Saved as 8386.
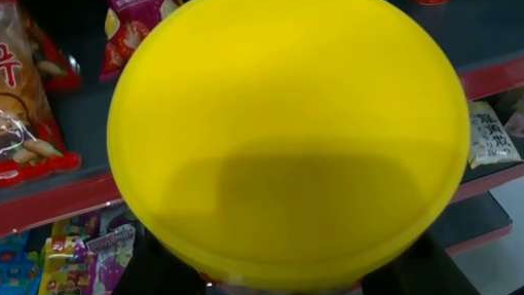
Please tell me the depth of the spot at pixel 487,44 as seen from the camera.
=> 18.6in
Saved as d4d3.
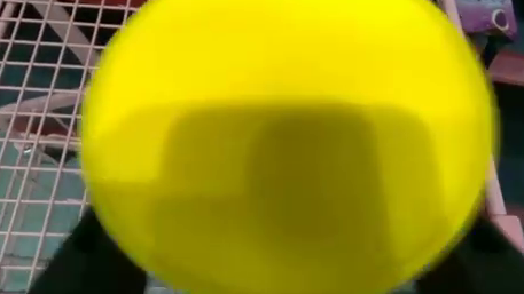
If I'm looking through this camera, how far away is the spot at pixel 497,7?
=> 19.3in
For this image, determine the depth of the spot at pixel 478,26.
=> 18.8in
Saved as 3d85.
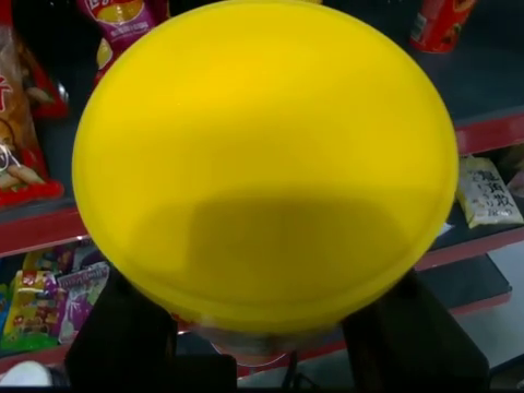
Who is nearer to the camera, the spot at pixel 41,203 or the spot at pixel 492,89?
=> The spot at pixel 41,203
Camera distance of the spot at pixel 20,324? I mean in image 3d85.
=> 25.8in
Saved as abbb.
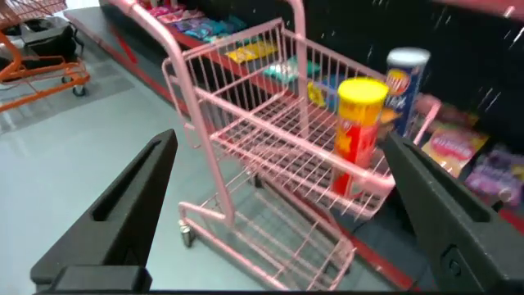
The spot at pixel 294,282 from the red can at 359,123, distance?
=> 28.7in
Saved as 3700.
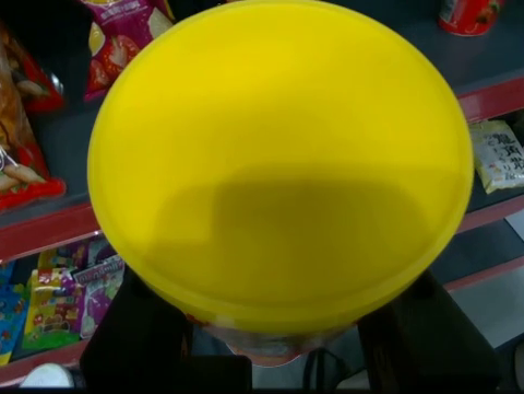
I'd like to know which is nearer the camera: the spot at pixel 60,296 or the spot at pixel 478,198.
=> The spot at pixel 60,296
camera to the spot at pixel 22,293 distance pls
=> 28.2in
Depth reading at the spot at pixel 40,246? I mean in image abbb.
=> 41.1in
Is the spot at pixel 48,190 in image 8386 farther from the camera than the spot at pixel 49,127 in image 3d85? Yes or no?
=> No
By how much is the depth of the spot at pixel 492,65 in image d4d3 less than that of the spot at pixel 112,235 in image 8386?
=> 8.6in
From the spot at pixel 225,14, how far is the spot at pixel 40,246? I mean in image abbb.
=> 53.2in
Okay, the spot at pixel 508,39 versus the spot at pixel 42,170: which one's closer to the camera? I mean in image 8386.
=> The spot at pixel 42,170
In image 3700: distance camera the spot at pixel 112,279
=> 27.8in
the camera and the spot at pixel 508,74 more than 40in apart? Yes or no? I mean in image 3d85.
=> No
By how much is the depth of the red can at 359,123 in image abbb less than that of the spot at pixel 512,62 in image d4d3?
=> 3.7in
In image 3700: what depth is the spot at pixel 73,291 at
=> 27.8in
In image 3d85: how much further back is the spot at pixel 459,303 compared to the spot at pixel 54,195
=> 32.2in
